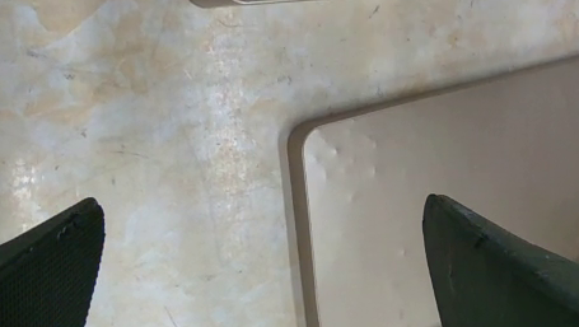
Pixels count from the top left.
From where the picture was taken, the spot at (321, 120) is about 34.3 centimeters away.
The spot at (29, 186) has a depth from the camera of 26.9 centimeters.
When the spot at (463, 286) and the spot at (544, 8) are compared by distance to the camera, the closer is the spot at (463, 286).
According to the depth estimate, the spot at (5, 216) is 26.7 centimeters from the camera.
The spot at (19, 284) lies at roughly 9.6 centimeters from the camera.
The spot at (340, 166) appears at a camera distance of 36.0 centimeters.
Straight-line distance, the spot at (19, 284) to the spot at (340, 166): 27.7 centimeters.
